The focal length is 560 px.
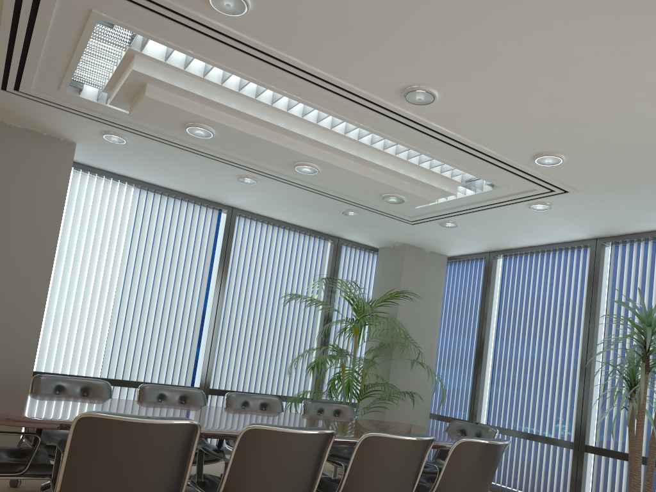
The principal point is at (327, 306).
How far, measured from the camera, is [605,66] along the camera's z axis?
307 centimetres

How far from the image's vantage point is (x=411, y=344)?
7.28m

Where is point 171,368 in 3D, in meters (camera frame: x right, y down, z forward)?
(-1.86, 0.74, 6.72)

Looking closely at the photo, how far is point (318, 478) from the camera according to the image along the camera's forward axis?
141 inches

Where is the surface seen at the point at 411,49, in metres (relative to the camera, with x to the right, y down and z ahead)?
(0.47, -1.44, 3.16)

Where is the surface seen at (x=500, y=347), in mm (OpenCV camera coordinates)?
(2240, 538, 7330)

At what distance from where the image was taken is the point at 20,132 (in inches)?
206

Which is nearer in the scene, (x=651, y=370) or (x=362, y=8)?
(x=362, y=8)

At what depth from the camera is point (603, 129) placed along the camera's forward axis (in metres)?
3.79

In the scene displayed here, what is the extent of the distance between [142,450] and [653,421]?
4.51 metres

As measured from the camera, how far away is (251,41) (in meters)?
3.27

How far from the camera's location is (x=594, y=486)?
233 inches

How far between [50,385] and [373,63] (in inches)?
138

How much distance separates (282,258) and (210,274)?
103 cm

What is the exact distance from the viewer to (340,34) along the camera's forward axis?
3.12 metres

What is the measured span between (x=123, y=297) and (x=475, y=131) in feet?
14.0

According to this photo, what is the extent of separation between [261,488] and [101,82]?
3.11 m

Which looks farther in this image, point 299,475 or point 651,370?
point 651,370

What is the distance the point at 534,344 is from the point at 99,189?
5414 mm

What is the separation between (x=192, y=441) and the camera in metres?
3.08

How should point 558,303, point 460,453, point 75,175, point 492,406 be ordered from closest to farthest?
point 460,453 < point 75,175 < point 558,303 < point 492,406

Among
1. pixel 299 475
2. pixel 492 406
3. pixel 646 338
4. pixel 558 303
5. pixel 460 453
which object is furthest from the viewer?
pixel 492 406
